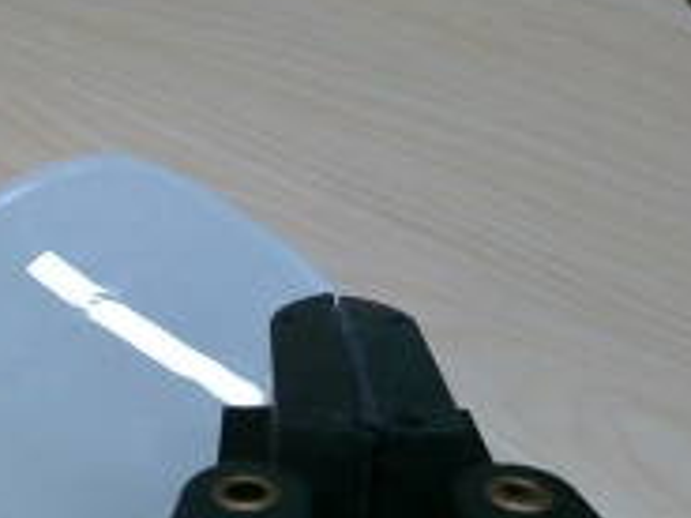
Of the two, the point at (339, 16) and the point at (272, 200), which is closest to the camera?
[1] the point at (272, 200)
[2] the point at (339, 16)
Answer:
[1]
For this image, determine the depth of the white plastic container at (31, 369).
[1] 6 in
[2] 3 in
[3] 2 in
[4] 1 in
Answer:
[1]
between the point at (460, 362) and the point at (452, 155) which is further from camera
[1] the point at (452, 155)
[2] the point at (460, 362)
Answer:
[1]
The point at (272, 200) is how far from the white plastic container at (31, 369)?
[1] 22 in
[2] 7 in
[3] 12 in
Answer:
[2]
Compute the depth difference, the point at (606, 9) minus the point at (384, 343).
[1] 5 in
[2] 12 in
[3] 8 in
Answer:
[2]
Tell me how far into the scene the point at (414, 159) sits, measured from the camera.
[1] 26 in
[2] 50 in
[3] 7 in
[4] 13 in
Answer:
[4]
